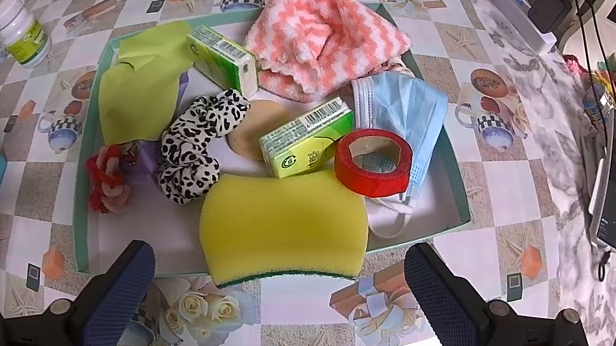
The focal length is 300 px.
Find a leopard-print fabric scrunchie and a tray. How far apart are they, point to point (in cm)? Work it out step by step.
Leopard-print fabric scrunchie: pixel (188, 171), depth ≈ 19.7 cm
Tray: pixel (153, 219), depth ≈ 21.6 cm
Difference in the image plane ≈ 5.3 cm
Depth difference = 21.6 - 19.7 = 1.9 cm
Total distance = sqrt(difference in the image plane^2 + depth difference^2) = sqrt(5.3^2 + 1.9^2) = 5.6 cm
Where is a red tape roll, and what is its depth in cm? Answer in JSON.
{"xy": [362, 142], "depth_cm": 20.5}
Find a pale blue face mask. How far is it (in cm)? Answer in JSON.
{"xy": [397, 102], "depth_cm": 20.7}
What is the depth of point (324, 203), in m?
0.17
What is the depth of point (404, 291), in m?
0.19
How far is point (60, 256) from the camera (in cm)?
20.4
